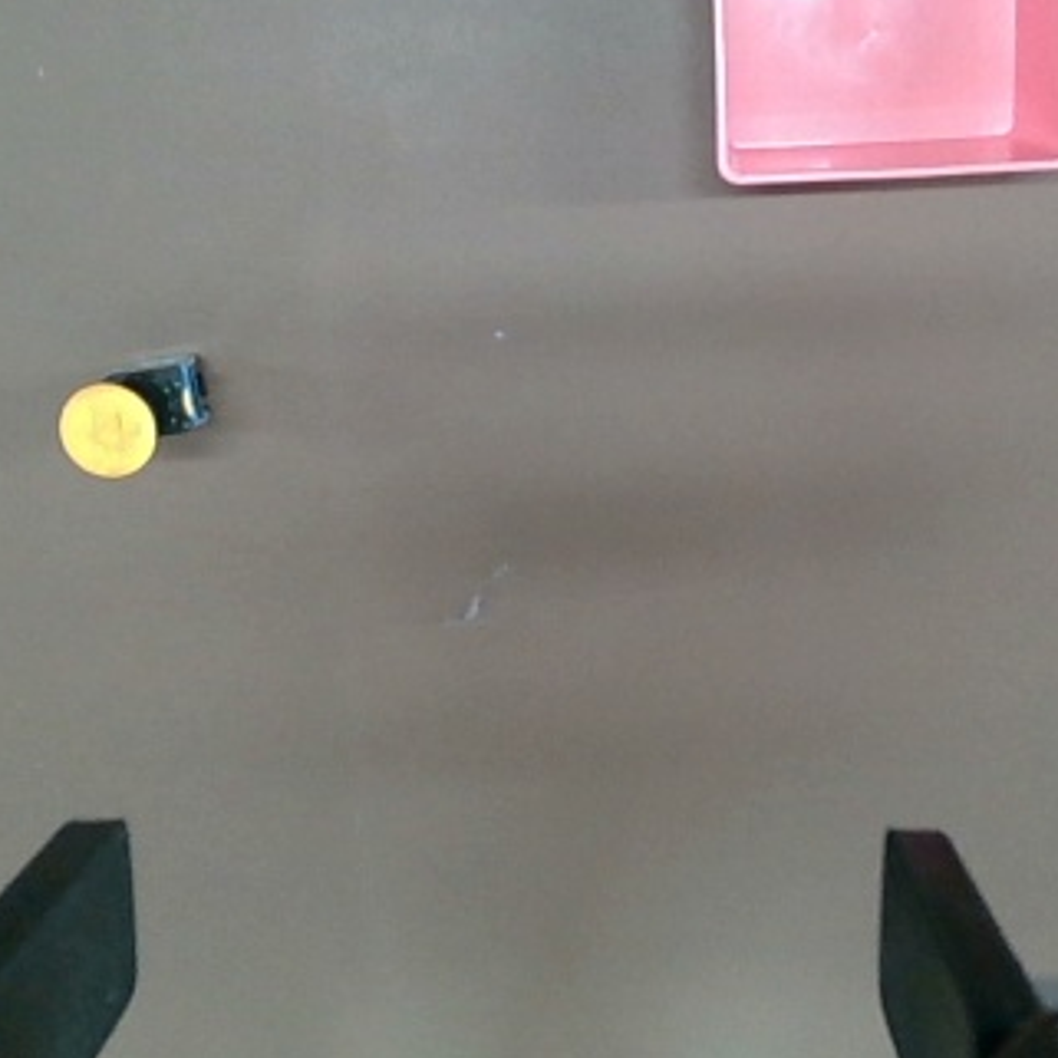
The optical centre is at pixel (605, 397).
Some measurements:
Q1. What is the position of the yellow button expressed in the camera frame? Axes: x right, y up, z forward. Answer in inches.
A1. (-7.8, -0.5, 20.2)

